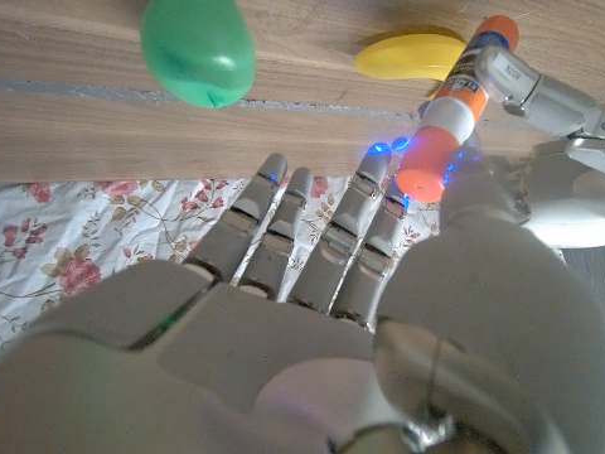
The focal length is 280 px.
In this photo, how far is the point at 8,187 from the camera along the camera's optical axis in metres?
0.499

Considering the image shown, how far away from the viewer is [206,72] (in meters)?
0.193

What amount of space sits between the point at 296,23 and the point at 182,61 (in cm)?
11.5

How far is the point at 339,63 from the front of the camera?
0.992 ft

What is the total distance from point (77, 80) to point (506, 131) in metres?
0.675

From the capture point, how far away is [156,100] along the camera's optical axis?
1.082ft

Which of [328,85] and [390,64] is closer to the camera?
[390,64]

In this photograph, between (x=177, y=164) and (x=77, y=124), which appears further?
(x=177, y=164)

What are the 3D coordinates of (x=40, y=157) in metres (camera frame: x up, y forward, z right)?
(0.085, 0.420, -0.342)

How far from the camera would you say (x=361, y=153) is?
0.551 m

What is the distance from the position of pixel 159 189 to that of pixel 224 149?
0.178 meters

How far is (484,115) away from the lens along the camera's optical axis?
45.7cm

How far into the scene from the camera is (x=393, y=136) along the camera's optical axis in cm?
49.3

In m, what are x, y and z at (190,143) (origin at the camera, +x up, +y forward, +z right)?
(0.110, 0.430, -0.156)

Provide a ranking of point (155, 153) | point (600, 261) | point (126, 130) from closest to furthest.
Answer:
point (126, 130)
point (155, 153)
point (600, 261)

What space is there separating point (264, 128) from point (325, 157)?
0.546 feet

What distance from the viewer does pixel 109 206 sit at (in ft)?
1.746
